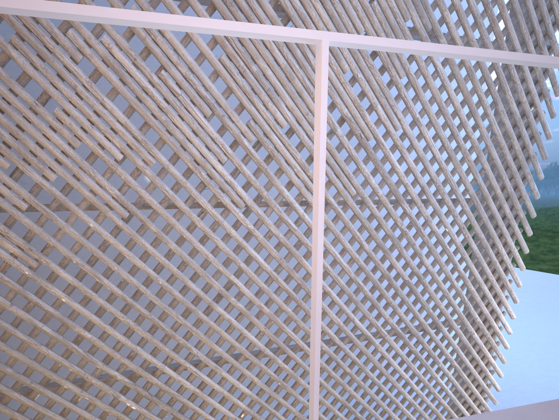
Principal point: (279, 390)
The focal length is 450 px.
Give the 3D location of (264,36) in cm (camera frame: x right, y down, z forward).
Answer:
(-2, -36, 46)

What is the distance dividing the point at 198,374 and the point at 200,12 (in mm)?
1492

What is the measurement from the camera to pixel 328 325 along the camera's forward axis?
261 cm

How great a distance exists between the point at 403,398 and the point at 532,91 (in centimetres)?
194

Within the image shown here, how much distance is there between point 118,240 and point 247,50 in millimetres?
1596

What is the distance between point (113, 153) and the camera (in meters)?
1.80

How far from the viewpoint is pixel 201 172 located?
1.96 m

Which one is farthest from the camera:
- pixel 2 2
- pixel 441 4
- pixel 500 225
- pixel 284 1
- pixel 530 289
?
pixel 530 289

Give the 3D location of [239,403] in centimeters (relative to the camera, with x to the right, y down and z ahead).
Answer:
(-22, 7, 246)

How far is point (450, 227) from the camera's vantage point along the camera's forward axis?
2.66 metres

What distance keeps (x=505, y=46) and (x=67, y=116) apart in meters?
2.26

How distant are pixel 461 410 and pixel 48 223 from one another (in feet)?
10.2

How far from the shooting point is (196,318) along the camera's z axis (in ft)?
11.4

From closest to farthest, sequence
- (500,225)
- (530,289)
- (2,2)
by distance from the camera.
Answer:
(2,2)
(500,225)
(530,289)

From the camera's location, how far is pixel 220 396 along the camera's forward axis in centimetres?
378

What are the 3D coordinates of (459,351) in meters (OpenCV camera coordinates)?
(1.23, -0.27, 3.06)

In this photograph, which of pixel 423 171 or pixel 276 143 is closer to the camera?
pixel 276 143

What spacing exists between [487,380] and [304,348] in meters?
1.69

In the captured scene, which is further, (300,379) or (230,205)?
(300,379)

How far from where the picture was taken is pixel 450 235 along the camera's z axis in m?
2.69

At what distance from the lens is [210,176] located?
1.99 m

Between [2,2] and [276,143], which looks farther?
[276,143]

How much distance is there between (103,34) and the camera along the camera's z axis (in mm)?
2652
